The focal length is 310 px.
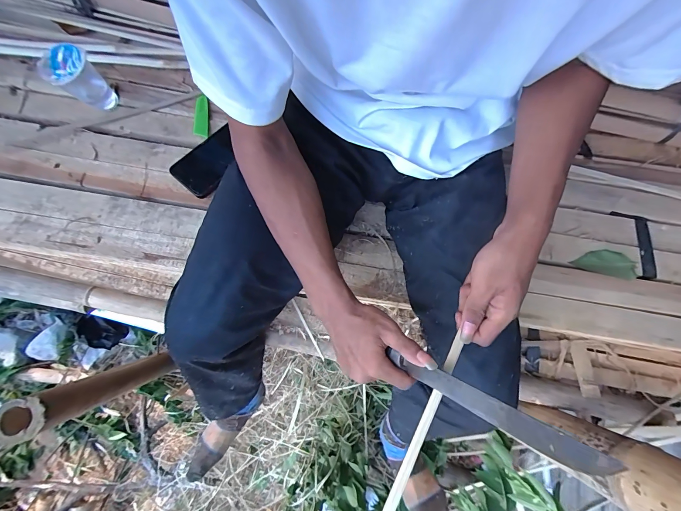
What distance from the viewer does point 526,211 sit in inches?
12.04

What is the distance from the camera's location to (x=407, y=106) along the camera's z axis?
0.36 metres

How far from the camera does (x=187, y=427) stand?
1032mm

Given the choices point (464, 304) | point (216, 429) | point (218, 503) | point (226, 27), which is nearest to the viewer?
point (226, 27)

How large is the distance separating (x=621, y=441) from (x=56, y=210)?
0.84 m

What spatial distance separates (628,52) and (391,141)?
0.22 metres

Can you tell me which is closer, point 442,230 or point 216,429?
point 442,230

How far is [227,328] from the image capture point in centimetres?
39.1

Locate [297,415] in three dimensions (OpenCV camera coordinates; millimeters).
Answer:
(-144, 531, 1034)

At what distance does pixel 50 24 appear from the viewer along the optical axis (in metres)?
0.57

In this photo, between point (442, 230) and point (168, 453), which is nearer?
point (442, 230)

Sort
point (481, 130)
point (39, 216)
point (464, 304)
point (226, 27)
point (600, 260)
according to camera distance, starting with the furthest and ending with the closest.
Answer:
point (600, 260)
point (39, 216)
point (481, 130)
point (464, 304)
point (226, 27)

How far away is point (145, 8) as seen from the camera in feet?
1.77

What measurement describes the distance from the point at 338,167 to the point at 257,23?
197mm

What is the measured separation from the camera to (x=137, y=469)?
1068 mm

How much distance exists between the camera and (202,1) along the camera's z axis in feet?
0.75

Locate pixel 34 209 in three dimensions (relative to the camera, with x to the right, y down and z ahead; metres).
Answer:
(-0.462, -0.069, 0.471)

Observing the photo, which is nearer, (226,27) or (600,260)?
(226,27)

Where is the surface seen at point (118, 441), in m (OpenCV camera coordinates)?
(-0.759, 0.637, 1.068)

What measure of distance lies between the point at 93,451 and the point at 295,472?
0.71 meters

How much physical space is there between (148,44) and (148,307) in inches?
18.94

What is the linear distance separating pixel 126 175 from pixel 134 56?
221mm

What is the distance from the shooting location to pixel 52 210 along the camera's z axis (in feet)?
1.56
